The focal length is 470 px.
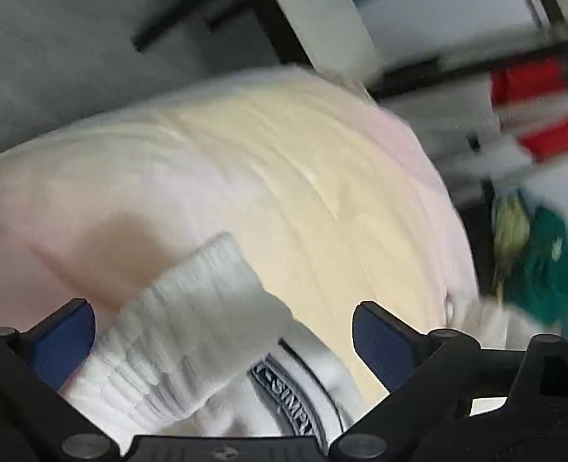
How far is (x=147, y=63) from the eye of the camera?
1.237 meters

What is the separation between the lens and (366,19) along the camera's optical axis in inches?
67.06

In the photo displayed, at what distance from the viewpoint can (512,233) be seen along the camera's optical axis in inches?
56.98

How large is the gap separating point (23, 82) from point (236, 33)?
0.868 m

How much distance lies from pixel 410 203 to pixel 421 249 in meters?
0.050

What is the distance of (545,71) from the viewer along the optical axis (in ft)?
3.568

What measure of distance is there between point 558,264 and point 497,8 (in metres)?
0.922

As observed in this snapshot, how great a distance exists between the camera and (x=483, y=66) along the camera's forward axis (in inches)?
33.08

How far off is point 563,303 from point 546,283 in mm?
186

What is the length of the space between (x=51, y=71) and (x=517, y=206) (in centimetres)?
149.9

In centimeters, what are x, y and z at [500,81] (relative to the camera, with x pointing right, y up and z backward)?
(61.7, 40.0, -118.1)

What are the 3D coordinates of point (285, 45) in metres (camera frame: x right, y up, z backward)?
(0.010, 0.405, -0.983)

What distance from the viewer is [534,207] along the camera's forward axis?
154.6 cm

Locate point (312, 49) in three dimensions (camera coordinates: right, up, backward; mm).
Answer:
(70, 396, -990)

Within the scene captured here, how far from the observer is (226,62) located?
1.505 metres

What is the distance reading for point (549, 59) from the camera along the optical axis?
0.763 metres

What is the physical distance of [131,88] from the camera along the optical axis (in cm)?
117.4

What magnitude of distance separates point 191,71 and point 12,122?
62.3 centimetres
